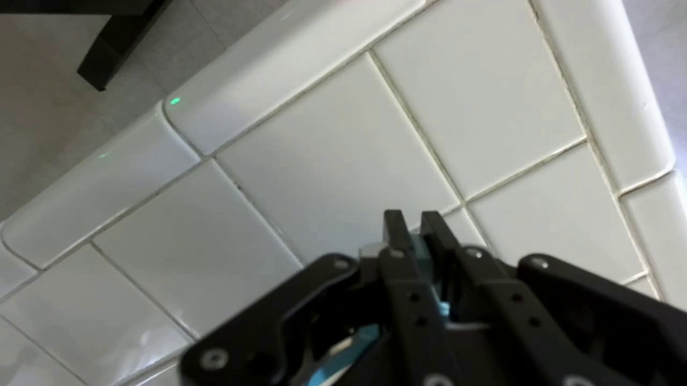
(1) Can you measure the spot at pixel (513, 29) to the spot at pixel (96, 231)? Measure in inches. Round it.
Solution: 11 in.
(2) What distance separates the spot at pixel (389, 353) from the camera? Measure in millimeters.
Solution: 87 mm.
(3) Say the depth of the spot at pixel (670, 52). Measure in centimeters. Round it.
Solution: 107 cm.
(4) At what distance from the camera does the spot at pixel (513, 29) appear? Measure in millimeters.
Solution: 206 mm.
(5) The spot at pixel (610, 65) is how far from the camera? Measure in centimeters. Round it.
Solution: 21 cm.
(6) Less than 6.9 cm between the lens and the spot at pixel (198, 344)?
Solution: No.
